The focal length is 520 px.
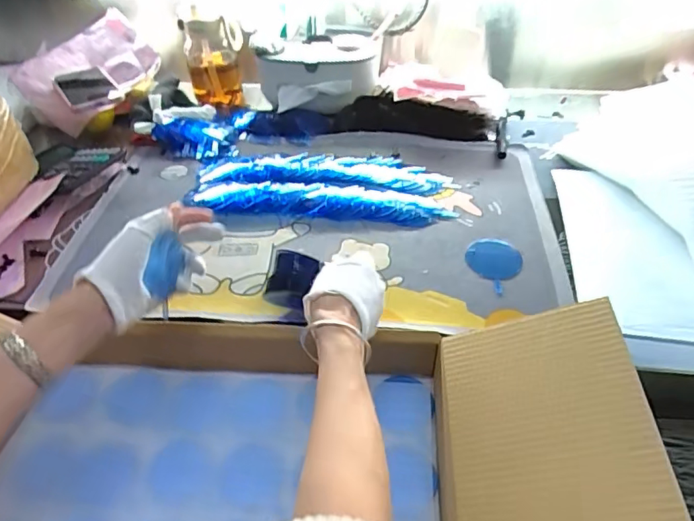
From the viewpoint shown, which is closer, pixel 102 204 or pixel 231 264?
pixel 231 264

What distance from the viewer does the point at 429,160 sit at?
783mm

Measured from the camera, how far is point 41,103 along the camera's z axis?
0.863 meters

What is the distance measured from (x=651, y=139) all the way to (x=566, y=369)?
0.607 m

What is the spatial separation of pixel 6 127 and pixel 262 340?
17.88 inches

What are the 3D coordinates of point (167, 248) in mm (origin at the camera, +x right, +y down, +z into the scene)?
(-170, -12, 496)

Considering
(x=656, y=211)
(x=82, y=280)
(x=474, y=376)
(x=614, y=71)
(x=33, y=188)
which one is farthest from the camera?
(x=614, y=71)

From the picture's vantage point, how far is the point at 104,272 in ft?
1.461

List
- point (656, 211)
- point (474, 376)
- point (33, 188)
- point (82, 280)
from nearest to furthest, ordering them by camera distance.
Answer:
point (82, 280)
point (474, 376)
point (656, 211)
point (33, 188)

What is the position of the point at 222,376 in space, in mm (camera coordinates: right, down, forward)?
(-139, 129, 585)

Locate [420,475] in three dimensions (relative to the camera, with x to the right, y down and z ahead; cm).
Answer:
(7.0, 20.5, 50.1)

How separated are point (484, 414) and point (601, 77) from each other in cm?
82.2

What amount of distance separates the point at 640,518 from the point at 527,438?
0.322 ft

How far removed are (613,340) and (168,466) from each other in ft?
1.441

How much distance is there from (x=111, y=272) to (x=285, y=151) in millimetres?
425

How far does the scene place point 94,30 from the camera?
93.1 cm

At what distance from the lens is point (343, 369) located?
0.396 meters

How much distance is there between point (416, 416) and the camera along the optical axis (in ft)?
1.782

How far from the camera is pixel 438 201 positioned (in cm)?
71.8

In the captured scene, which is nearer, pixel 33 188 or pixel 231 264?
pixel 231 264

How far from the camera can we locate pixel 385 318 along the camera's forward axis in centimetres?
56.0

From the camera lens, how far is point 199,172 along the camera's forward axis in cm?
82.5
